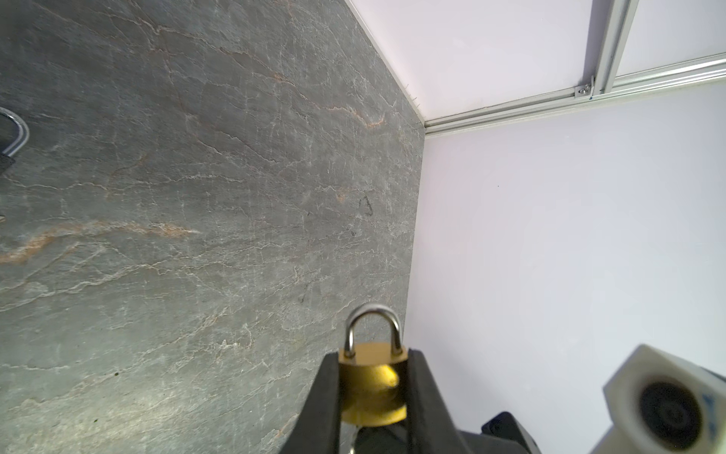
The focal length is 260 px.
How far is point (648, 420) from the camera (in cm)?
9.1
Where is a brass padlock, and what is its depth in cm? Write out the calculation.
Position in the image: (374, 361)
Opposite edges: (339, 364), (406, 364)
Apparent size = 406 - 339 = 67 px
Physical size ≈ 2.2 cm
Depth = focal length × physical size / apparent size = 260 × 2.2 / 67 = 8.5 cm
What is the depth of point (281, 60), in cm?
32.8
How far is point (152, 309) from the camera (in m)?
0.22
